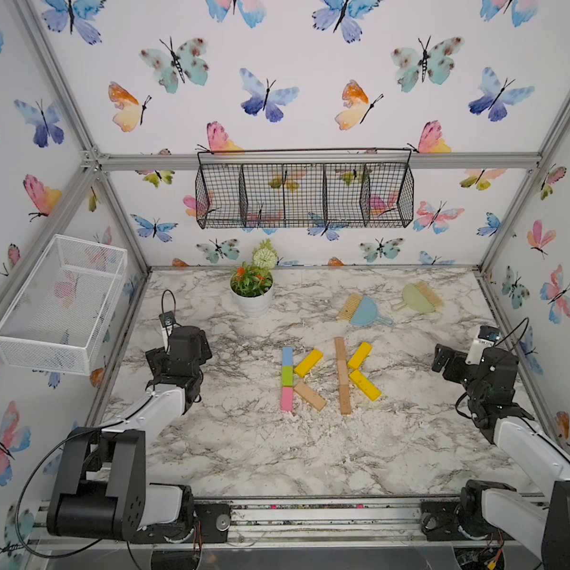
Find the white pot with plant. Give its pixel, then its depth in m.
(251, 283), 0.975 m
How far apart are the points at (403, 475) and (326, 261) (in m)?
0.72
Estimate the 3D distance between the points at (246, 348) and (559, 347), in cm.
89.6
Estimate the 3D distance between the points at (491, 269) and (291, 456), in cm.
92.5
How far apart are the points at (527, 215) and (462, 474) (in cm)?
75.8
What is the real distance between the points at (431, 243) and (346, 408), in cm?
62.6
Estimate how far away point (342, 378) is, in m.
0.96
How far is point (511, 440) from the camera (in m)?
0.58
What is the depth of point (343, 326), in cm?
108.1
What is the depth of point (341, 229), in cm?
116.8
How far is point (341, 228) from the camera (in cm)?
116.9
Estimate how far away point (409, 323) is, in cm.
109.1
